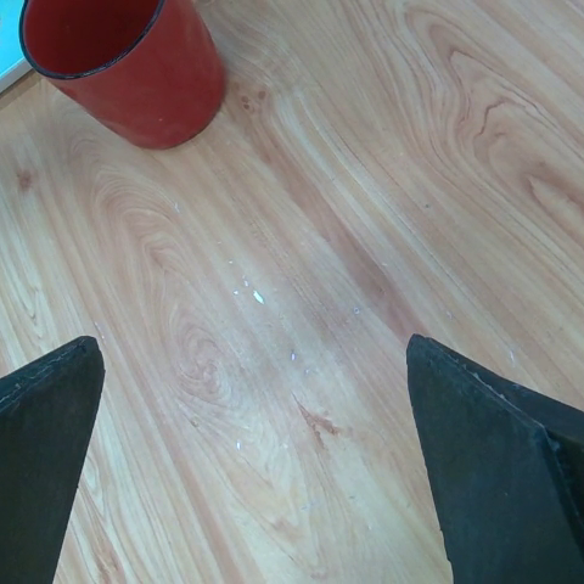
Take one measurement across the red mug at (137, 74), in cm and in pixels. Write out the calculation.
True span ≈ 10.5 cm
Edge pixels: (40, 74), (224, 74)
Span in the image = 224 − 40 = 184 px
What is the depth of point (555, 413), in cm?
9.0
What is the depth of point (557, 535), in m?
0.075
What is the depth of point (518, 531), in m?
0.086
